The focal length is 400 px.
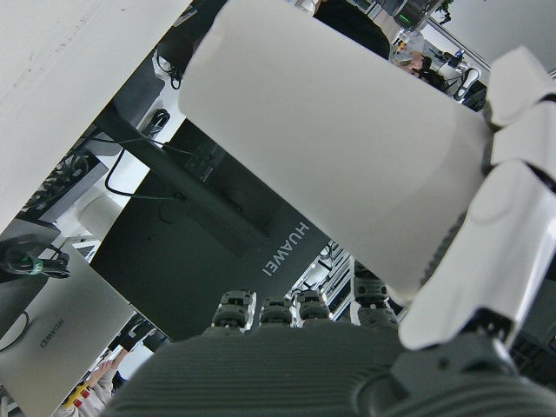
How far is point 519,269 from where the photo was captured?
0.255ft

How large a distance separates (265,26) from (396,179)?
2.60 inches

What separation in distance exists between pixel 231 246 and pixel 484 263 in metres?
0.608

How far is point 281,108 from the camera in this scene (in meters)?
0.127

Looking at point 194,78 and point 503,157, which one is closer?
point 503,157

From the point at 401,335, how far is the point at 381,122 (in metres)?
0.062

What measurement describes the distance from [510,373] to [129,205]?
71.2 centimetres

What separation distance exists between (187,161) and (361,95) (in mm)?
588

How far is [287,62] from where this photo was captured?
12.7 centimetres

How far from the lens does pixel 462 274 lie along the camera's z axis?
3.20 inches

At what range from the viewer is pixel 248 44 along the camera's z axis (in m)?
0.131

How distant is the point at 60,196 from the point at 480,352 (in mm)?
726

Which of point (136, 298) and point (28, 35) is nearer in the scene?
point (28, 35)

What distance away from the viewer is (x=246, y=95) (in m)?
0.132

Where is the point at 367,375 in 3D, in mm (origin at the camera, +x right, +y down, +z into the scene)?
(19, 35, 85)

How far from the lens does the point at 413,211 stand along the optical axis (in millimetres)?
114

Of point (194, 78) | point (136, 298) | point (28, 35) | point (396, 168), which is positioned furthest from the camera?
point (136, 298)

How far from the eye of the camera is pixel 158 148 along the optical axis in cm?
59.9

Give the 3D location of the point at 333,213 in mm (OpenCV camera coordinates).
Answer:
(17, 1, 128)

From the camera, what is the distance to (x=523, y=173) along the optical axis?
8.4cm

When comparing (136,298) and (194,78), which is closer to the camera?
(194,78)

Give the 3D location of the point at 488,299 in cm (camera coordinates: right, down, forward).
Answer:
(4.0, 1.7, 7.6)

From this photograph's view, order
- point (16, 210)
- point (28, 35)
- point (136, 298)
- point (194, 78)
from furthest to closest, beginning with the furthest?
point (136, 298), point (16, 210), point (28, 35), point (194, 78)
